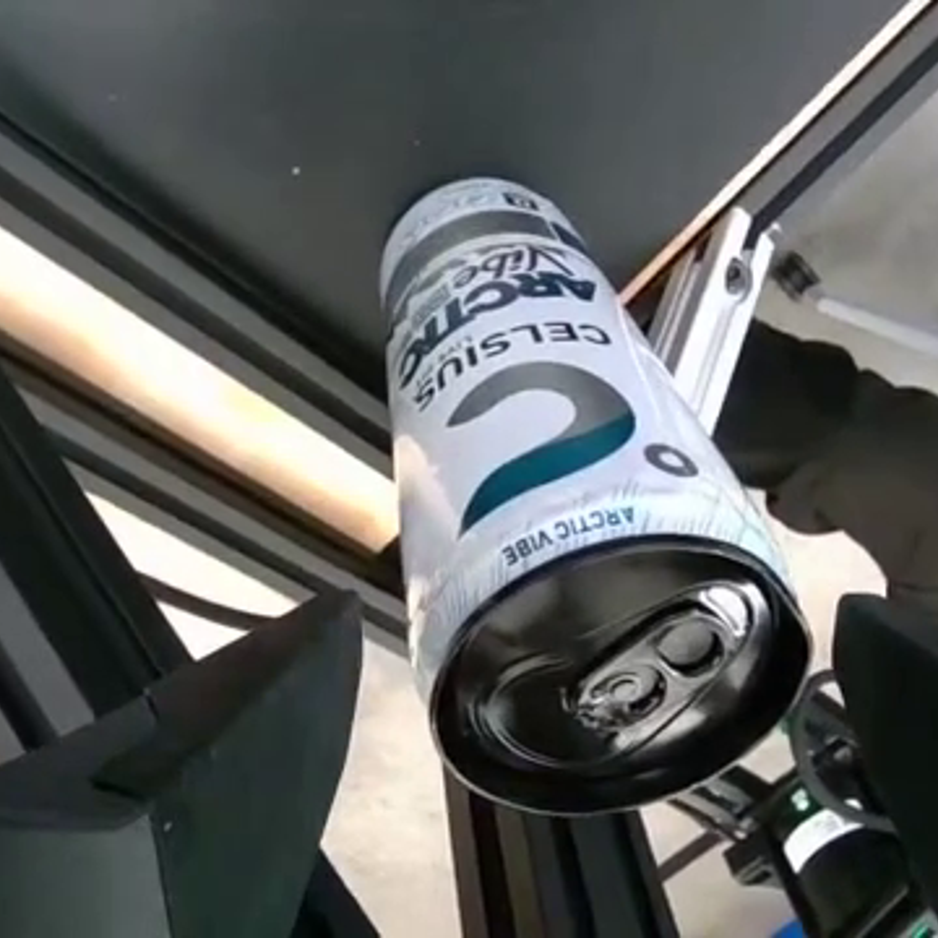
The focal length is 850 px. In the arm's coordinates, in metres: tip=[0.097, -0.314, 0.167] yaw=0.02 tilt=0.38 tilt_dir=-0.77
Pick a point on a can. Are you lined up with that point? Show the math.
Can: pixel (611, 650)
Spot straight below the gripper: (597, 624)
Offset right in the picture ~ 0.001 m
Offset up in the picture ~ -0.004 m
Picture right, in the arm's axes = (cos(yaw), sin(yaw)) = (cos(0.02), sin(0.02)) = (1.000, 0.020)
Picture up, in the arm's axes = (-sin(yaw), cos(yaw)) = (-0.020, 1.000)
Move = offset right * picture right + offset up * picture up = 0.001 * (1.000, 0.020) + (-0.004) * (-0.020, 1.000) = (0.001, -0.004) m
New position = tip + move = (0.097, -0.314) + (0.001, -0.004) = (0.098, -0.318) m
Length of the move = sqrt(0.001**2 + (-0.004)**2) = 0.004 m
Lined up (within 0.02 m)? 0.004 < 0.02, so yes
